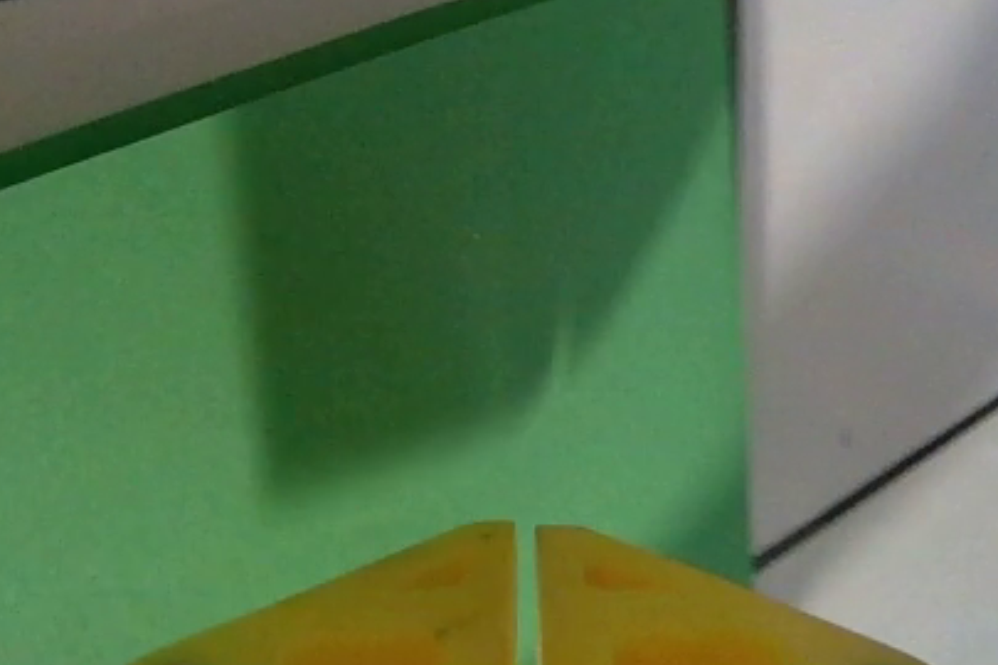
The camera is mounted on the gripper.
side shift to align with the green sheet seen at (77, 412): 1.4 inches left
